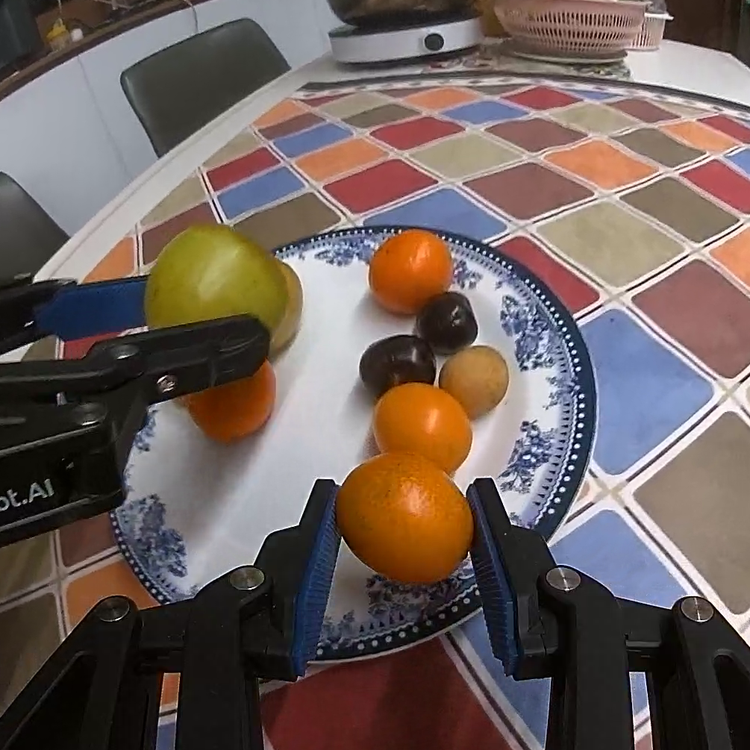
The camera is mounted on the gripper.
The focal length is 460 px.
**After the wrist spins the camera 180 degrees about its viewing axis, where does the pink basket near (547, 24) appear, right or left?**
left

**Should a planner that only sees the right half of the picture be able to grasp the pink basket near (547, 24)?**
yes

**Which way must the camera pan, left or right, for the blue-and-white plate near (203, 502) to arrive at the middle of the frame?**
left

